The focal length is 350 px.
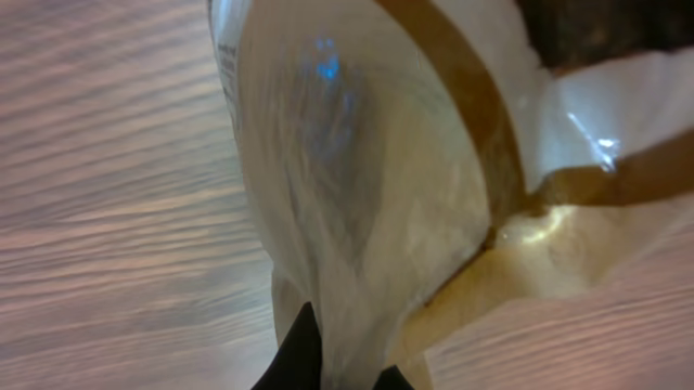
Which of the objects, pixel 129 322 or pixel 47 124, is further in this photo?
pixel 129 322

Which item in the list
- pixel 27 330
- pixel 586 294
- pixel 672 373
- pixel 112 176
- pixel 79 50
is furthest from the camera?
pixel 672 373

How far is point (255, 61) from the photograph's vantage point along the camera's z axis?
18.9 cm

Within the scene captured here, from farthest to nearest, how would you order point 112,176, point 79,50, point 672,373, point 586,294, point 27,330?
point 672,373
point 586,294
point 27,330
point 112,176
point 79,50

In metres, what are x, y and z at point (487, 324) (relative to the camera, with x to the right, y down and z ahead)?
(0.111, 0.102, 0.272)

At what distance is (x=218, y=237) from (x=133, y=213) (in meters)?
0.050

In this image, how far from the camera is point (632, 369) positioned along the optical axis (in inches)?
12.24

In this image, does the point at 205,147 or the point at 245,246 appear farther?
the point at 245,246

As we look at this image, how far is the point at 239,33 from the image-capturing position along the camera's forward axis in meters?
0.184

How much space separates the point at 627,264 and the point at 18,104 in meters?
0.412

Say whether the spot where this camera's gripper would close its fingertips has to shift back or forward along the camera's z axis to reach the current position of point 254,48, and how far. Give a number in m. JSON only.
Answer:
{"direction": "forward", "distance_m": 0.093}

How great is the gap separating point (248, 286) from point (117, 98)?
13.5 centimetres

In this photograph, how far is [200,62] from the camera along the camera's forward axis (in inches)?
7.33

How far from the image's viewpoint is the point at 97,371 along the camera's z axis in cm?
23.8

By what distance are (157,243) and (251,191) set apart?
0.218 ft

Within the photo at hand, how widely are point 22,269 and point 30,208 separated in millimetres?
41

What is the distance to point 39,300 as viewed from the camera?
216 mm

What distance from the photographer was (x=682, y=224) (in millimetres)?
266

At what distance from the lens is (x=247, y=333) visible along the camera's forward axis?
24.5 centimetres

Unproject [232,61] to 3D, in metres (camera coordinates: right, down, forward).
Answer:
(-0.060, -0.071, 0.188)

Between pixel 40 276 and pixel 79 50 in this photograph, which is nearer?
pixel 79 50

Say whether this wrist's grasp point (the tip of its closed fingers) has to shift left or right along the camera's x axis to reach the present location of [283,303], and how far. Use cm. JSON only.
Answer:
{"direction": "left", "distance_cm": 4.1}

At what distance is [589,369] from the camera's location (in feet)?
0.996

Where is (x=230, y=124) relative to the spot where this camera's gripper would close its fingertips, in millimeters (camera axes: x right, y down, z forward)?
(-64, -74, 103)

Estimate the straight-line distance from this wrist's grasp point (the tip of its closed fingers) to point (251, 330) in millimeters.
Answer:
174

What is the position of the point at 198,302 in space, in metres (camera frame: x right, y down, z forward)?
(-0.096, 0.073, 0.232)

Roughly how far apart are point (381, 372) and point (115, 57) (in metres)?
0.200
